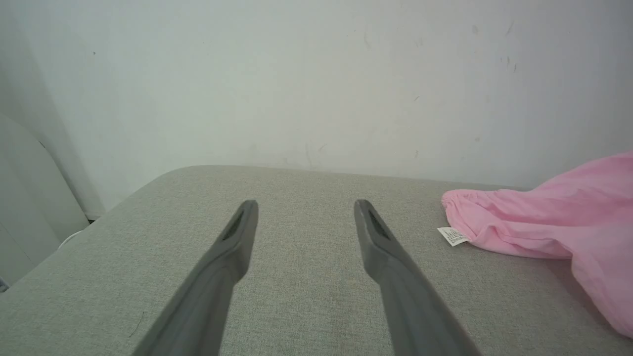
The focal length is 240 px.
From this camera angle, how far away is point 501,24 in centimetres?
44.1

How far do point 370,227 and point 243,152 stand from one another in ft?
2.03

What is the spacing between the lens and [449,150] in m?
0.58

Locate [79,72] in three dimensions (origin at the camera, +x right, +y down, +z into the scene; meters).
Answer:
(-0.632, -0.313, 0.610)

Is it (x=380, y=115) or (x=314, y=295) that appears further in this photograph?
(x=380, y=115)

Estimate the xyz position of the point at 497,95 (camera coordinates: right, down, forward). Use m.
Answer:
(0.389, -0.203, 0.503)

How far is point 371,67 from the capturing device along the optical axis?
1.681 feet

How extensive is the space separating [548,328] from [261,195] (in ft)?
1.18

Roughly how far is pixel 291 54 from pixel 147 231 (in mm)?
440

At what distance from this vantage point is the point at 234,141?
0.64 m

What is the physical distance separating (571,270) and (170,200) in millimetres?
530

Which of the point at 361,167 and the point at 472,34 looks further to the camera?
the point at 361,167

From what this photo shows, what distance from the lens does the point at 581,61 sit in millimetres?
447

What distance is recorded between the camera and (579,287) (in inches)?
8.97

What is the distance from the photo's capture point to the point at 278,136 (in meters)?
0.62

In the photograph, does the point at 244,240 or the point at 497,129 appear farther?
the point at 497,129

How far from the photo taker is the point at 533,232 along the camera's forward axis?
0.25m

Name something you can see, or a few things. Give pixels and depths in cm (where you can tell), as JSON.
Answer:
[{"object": "wall", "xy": [296, 74], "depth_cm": 54.0}, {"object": "T-shirt", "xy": [544, 223]}]
